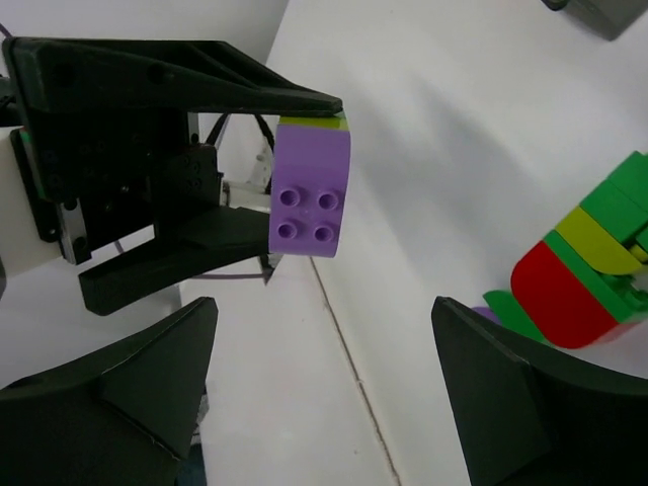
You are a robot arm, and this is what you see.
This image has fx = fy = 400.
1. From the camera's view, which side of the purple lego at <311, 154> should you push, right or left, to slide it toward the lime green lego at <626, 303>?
Left.
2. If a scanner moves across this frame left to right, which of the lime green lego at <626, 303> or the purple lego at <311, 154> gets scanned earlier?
The purple lego.
